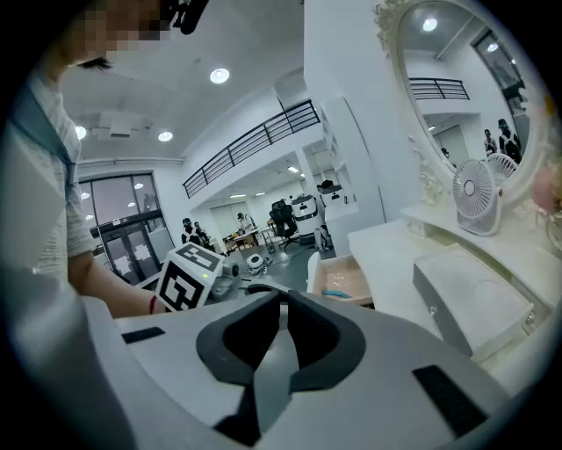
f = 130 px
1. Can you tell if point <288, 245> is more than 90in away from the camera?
Yep
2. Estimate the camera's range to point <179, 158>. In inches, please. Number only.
186.7
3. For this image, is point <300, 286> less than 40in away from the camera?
Nope
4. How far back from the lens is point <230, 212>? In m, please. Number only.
6.121
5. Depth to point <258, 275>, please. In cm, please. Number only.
235.2
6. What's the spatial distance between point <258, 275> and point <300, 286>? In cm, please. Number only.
99.4
